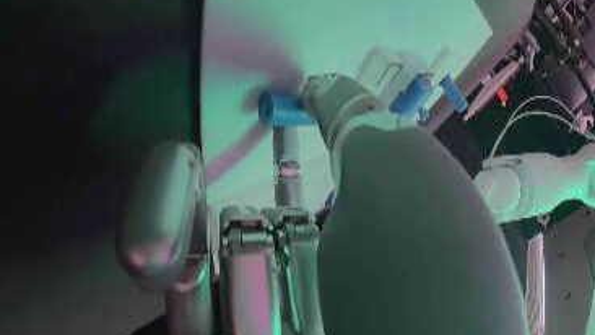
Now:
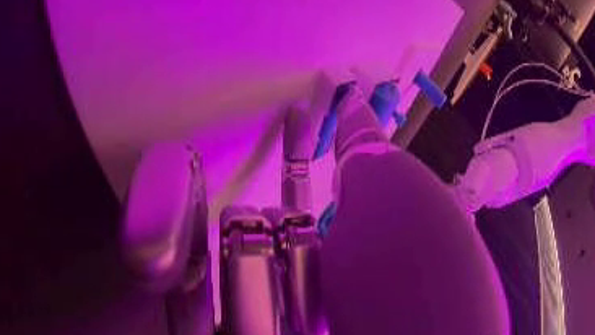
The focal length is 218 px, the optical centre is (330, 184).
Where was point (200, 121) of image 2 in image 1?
[281, 53]
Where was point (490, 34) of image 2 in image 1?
[511, 62]
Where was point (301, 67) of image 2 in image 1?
[363, 38]
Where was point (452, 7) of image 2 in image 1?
[482, 24]
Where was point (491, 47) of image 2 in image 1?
[511, 75]
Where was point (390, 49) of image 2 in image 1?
[429, 47]
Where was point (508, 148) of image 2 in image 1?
[514, 170]
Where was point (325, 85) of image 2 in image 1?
[377, 60]
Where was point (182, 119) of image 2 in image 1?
[269, 46]
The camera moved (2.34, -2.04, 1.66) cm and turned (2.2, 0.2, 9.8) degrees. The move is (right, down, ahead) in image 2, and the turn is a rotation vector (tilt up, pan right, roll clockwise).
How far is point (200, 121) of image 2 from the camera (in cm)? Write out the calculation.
Same point in image 1: (281, 53)
Lens distortion: too large to triangulate
Estimated depth ≈ 8.2 cm
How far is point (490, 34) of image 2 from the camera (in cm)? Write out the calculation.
Same point in image 1: (511, 62)
Lens distortion: too large to triangulate
Estimated depth ≈ 114.8 cm
